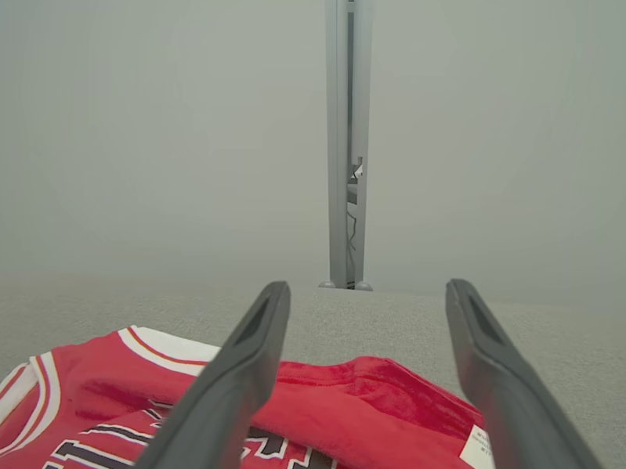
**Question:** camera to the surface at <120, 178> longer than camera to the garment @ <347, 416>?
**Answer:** Yes.

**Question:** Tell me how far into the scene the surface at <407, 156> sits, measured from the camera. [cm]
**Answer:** Roughly 70.0 centimetres.

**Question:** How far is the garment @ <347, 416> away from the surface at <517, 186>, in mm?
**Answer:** Roughly 580 millimetres.

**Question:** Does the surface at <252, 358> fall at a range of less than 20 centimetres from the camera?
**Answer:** Yes.

